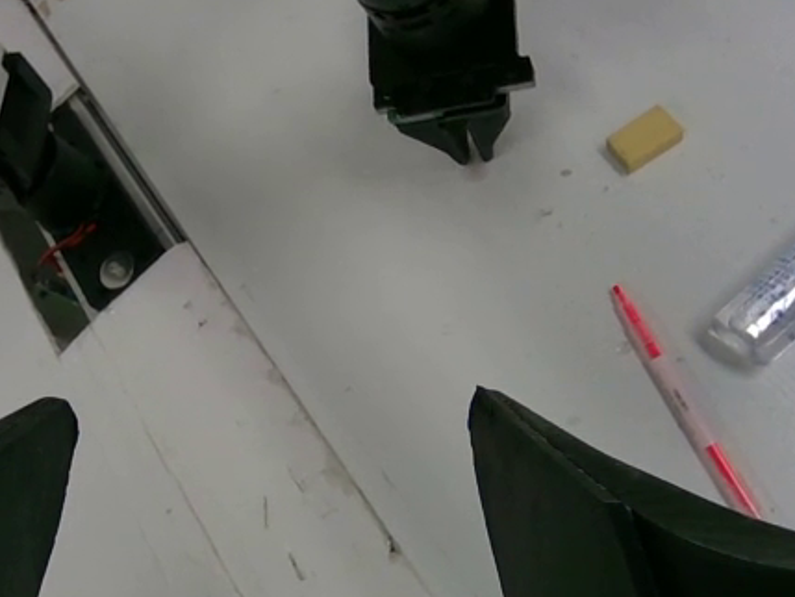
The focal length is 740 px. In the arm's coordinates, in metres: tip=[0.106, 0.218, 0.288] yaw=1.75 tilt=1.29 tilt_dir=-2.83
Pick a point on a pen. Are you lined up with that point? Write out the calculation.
Pen: pixel (660, 366)
Spot straight below the gripper: (509, 531)
Gap right in the image ≈ 0.085 m
Gap up in the image ≈ 0.075 m
Image right, in the arm's axes = (cos(yaw), sin(yaw)) = (cos(1.75), sin(1.75)) = (-0.178, 0.984)
Image up, in the arm's axes = (-sin(yaw), cos(yaw)) = (-0.984, -0.178)
Move = gap right · image right + gap up · image up = 0.085 · (-0.178, 0.984) + 0.075 · (-0.984, -0.178) = (-0.089, 0.070) m
New position = tip + move = (0.106, 0.218) + (-0.089, 0.070) = (0.017, 0.288) m
Length of the move = √((-0.089)² + 0.070²) = 0.113 m
Lined up (within 0.02 m)? 0.113 ≥ 0.02, so no
